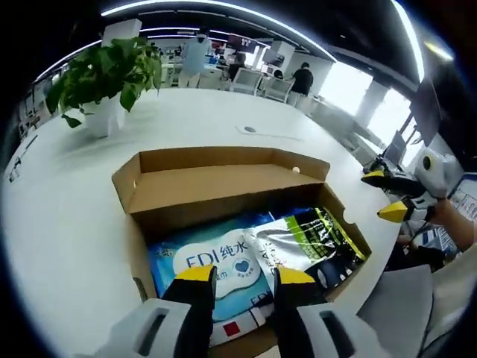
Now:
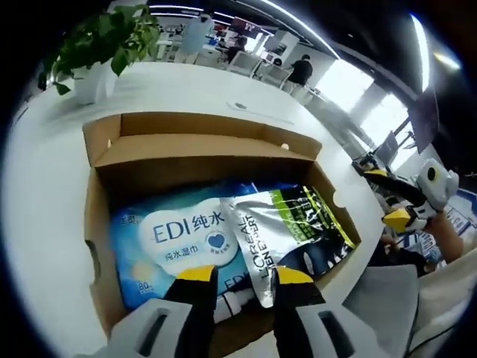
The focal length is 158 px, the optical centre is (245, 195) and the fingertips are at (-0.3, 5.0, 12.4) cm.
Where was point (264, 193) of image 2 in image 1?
[280, 220]
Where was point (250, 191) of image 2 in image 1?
[268, 220]
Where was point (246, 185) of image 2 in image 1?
[264, 214]
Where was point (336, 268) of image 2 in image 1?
[348, 280]
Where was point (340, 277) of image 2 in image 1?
[352, 287]
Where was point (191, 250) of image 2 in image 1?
[221, 275]
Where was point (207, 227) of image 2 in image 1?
[233, 255]
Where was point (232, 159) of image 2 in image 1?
[249, 195]
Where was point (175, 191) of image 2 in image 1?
[202, 225]
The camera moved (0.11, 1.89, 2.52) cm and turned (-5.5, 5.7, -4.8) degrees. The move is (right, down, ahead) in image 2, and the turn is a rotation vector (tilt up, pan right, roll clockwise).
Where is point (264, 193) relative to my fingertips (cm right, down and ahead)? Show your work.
In image 1: (280, 220)
Lens distortion: too large to triangulate
Estimated depth ~ 19.1 cm
Right of the camera = (x - centre x) * depth / focal length = (264 - 245) * 19.1 / 158 = 2.3 cm
Down from the camera = (y - centre y) * depth / focal length = (193 - 195) * 19.1 / 158 = -0.2 cm
From the fingertips = (right, down, depth) - fingertips = (2.3, -0.2, 19.1) - (-0.3, 5.0, 12.4) = (2.6, -5.2, 6.7) cm
If I closed now, would that point be between the fingertips? no
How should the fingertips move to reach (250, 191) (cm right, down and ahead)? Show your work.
In image 1: (268, 220)
Lens distortion: small
With the camera's turn undone = (268, 220) rotated by (5.5, -5.7, 4.8) degrees = (250, 206)
Disparity in y = 206 - 191 = 15 px
Pixels from centre = 206 - 195 = 11 px
Depth = (focal length * move down - pixels from centre * move ahead) / disparity = (158 * 1.89 - 11 * 2.52) / 15 = (298.62 - 27.72) / 15 = 270.9 / 15 = 18.1 cm
Right of the camera = (x - centre x) * depth / focal length = (250 - 245) * 18.1 / 158 = 0.6 cm
Down from the camera = (y - centre y) * depth / focal length = (191 - 195) * 18.1 / 158 = -0.5 cm
From the fingertips = (right, down, depth) - fingertips = (0.6, -0.5, 18.1) - (-0.3, 5.0, 12.4) = (0.9, -5.5, 5.7) cm
If I closed now, would that point be between the fingertips? no
